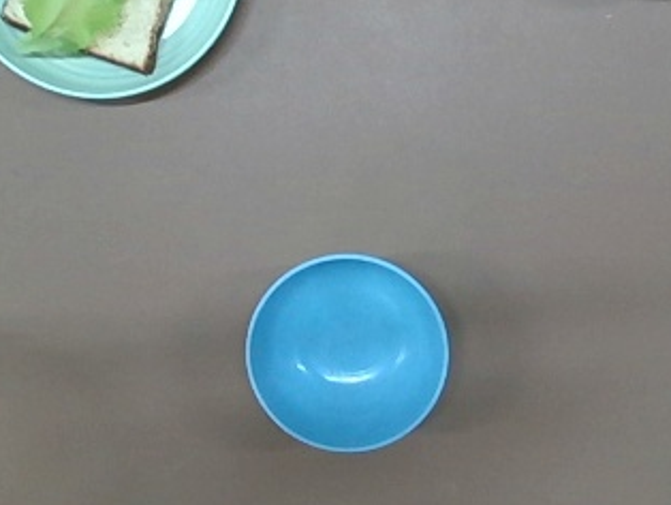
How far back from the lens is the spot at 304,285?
about 571 millimetres

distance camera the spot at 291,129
about 582 millimetres

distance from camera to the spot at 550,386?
about 599 millimetres

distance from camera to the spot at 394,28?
about 567 millimetres

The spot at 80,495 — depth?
about 631 millimetres

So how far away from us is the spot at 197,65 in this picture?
about 578 millimetres

